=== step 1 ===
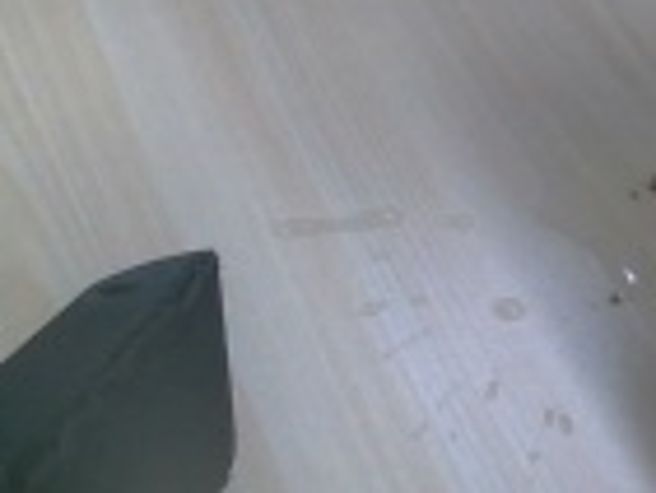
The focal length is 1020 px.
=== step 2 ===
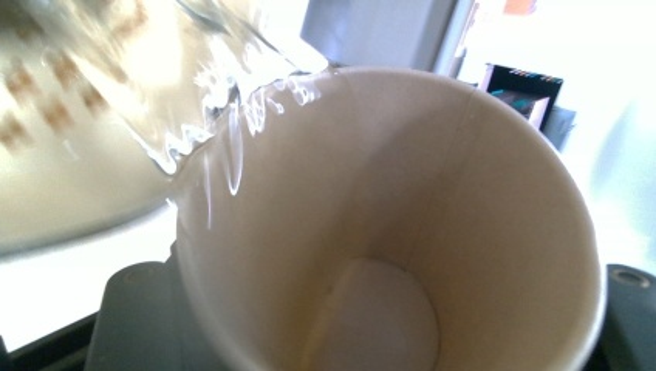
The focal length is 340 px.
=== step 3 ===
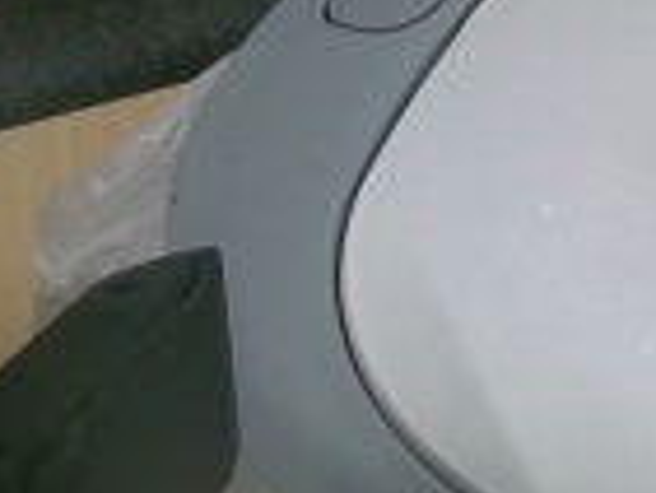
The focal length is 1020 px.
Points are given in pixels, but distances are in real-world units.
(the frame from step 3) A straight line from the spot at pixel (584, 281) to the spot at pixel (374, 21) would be 6.5 cm long.
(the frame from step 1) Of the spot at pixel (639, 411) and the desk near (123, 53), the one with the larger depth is the desk near (123, 53).
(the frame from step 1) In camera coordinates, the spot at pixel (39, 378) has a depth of 8.0 cm.
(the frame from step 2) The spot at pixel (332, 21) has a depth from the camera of 160.7 cm.
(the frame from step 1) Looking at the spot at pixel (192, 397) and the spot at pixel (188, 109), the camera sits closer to the spot at pixel (192, 397).
